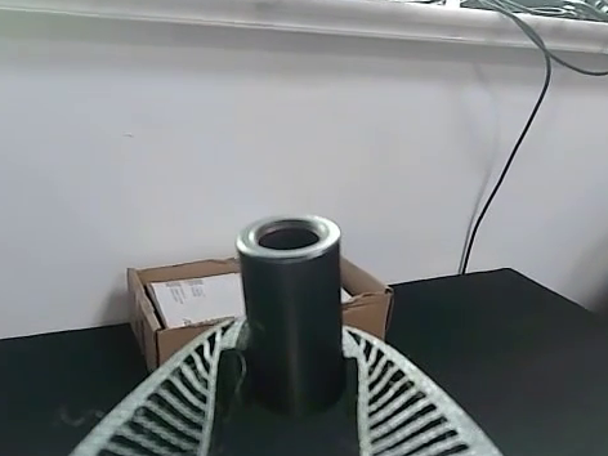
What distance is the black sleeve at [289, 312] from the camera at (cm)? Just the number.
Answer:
11.2
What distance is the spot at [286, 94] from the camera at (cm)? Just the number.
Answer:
48.9
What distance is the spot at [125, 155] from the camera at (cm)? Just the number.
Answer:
45.3
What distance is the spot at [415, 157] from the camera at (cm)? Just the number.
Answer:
56.2
